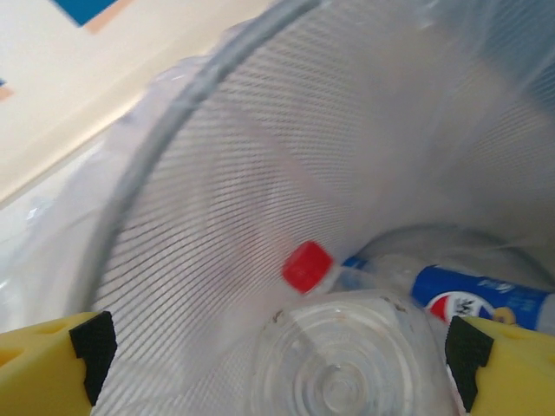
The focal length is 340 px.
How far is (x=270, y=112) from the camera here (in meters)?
0.132

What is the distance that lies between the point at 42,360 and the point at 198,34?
1.719ft

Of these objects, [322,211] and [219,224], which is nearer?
[219,224]

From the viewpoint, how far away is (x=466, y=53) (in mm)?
138

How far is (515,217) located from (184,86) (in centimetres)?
25.3

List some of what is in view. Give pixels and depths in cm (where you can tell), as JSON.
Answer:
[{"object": "red-capped bottle", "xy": [305, 266]}, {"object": "bin", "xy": [218, 173], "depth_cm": 13.2}]

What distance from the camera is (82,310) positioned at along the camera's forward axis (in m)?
0.099

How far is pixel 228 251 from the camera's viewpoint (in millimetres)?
156

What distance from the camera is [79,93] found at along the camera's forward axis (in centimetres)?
48.8

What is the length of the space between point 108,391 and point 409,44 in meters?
0.164

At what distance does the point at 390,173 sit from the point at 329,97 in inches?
3.61

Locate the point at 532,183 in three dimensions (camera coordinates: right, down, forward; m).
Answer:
(0.157, -0.015, 0.207)

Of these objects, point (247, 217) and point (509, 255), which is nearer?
point (247, 217)

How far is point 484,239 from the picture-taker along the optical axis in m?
0.301

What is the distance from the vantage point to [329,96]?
0.142 meters

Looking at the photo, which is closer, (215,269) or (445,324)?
(215,269)

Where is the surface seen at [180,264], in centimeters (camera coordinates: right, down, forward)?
(-3.7, 2.2, 13.2)

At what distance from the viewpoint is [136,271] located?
0.114 m
